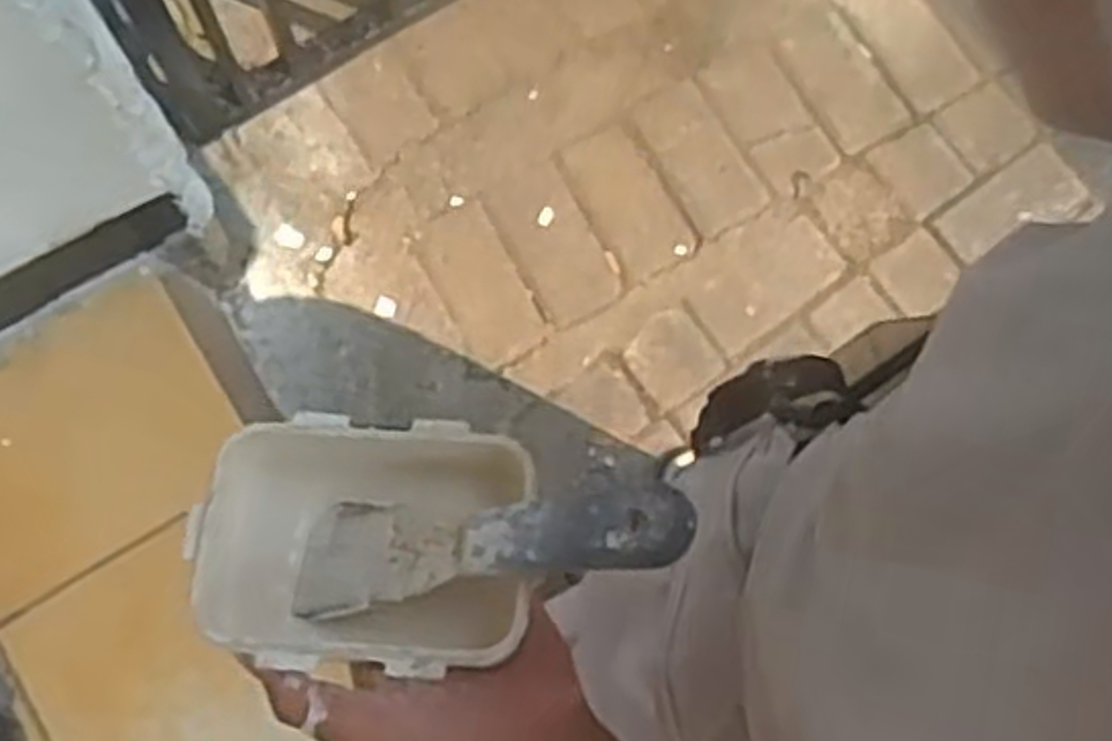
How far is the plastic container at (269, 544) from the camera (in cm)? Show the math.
Edges: (190, 585), (532, 585)
Real size parallel to the image plane ≈ 14.4 cm
Size in pixels = 532 - 190 = 342 px
Focal length ≈ 1260 px
Depth = focal length × real size / size in pixels = 1260 × 14.4 / 342 = 53.1 cm
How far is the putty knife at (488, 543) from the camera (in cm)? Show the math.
Edges: (298, 568), (693, 508)
Real size parallel to the image plane ≈ 16.4 cm
Size in pixels = √((693 - 298)² + (568 - 508)²) = 400 px
Depth = focal length × real size / size in pixels = 1260 × 16.4 / 400 = 51.7 cm
